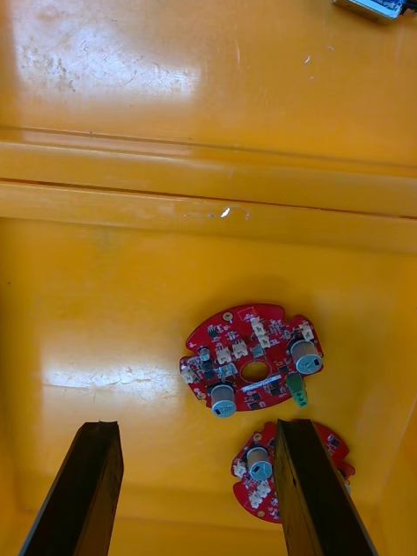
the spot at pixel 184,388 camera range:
0.249 m
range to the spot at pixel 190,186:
0.138 m
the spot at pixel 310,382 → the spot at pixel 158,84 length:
0.213 m
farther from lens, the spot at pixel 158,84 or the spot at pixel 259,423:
The spot at pixel 259,423
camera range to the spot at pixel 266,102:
0.183 m
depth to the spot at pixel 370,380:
0.246 m
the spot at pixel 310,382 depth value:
0.246 m
